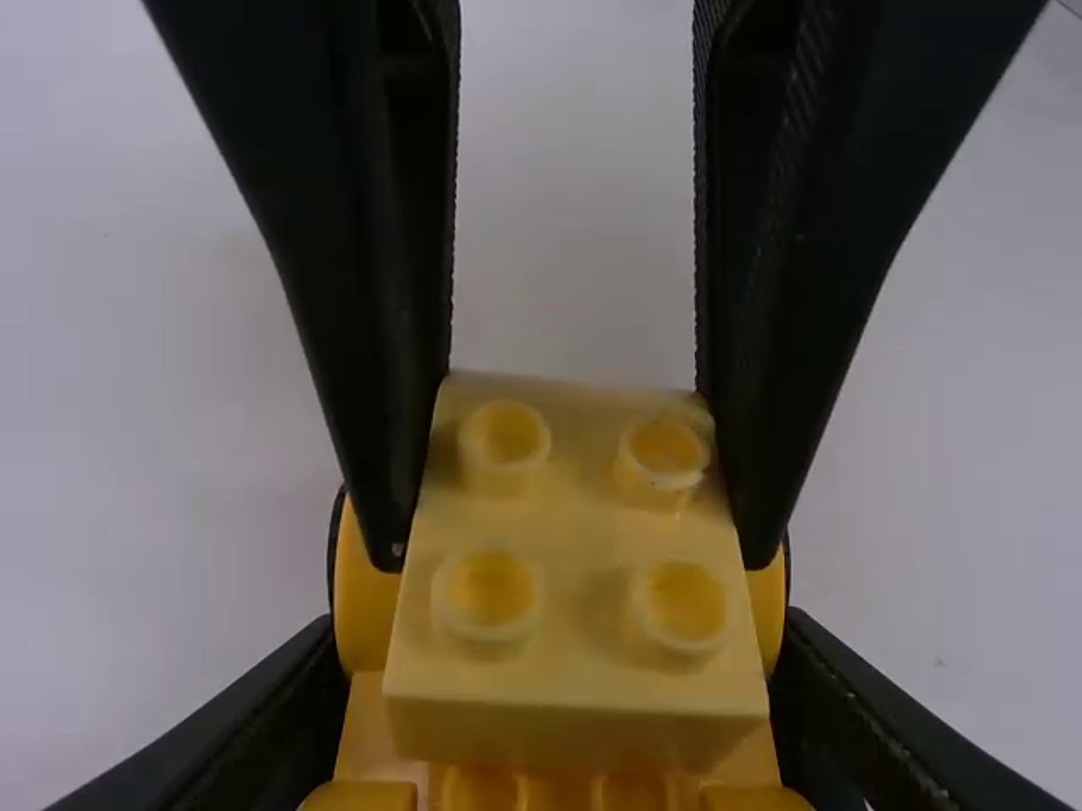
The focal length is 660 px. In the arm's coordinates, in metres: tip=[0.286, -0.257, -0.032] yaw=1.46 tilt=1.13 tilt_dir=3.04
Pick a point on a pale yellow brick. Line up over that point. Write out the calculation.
Pale yellow brick: pixel (572, 674)
Where the gripper would land: (558, 651)
Offset right in the image ~ 0.002 m
Offset up in the image ~ -0.014 m
Image right, in the arm's axes = (cos(yaw), sin(yaw)) = (cos(1.46), sin(1.46)) = (0.111, 0.994)
Image up, in the arm's axes = (-sin(yaw), cos(yaw)) = (-0.994, 0.111)
Move = offset right * image right + offset up * image up = 0.002 * (0.111, 0.994) + (-0.014) * (-0.994, 0.111) = (0.014, 0.000) m
New position = tip + move = (0.286, -0.257) + (0.014, 0.000) = (0.300, -0.257) m
Length of the move = sqrt(0.014**2 + 0.000**2) = 0.014 m
Already lined up (within 0.02 m)? 0.014 < 0.02, so yes
